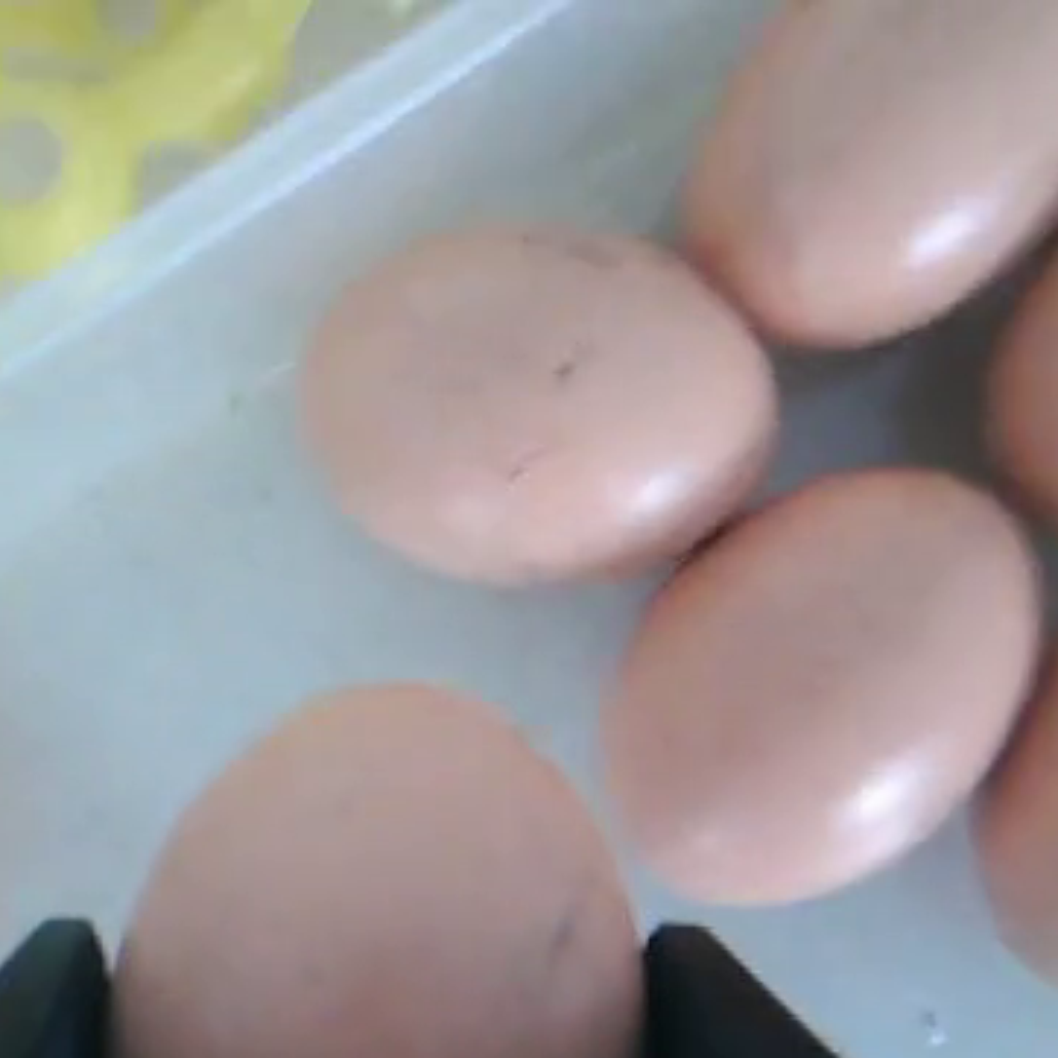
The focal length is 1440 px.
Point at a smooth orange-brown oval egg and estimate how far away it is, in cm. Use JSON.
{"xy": [819, 685], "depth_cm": 16.0}
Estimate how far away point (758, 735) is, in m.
0.162
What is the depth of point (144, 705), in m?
0.207
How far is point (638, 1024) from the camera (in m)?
0.109
